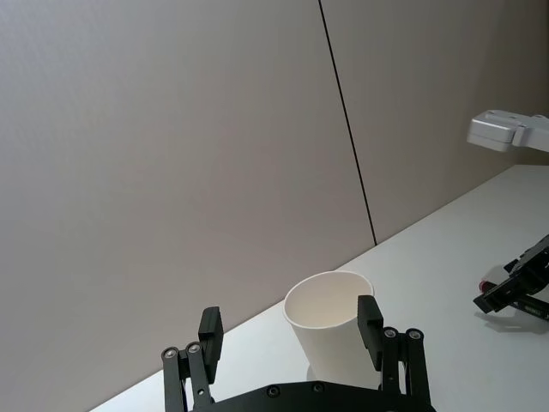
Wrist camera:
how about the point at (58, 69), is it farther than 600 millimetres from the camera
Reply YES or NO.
NO
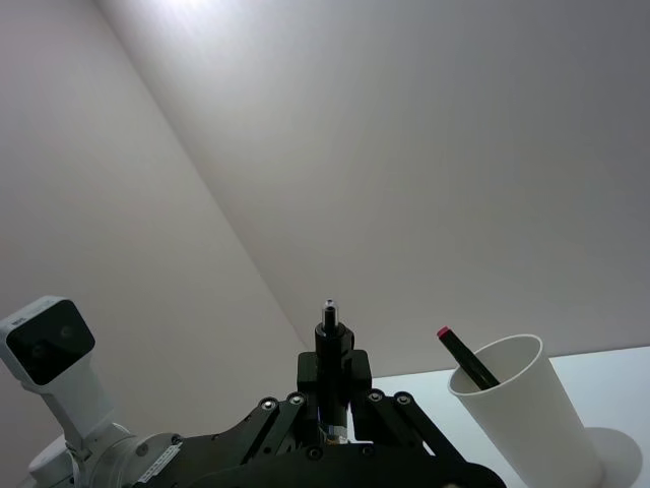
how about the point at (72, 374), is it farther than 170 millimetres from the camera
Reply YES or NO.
YES
